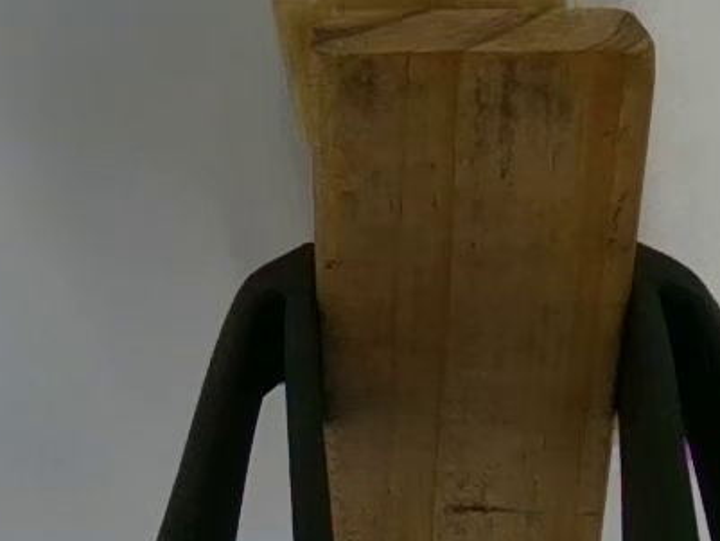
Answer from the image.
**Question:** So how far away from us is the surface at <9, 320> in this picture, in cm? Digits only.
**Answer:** 18.8

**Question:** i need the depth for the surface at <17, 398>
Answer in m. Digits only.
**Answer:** 0.193

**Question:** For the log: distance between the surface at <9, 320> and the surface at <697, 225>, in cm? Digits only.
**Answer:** 11.3

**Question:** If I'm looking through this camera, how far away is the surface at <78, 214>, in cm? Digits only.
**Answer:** 18.3

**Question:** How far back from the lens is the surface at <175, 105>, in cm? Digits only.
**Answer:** 17.8

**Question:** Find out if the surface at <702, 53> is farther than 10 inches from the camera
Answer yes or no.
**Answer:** No.

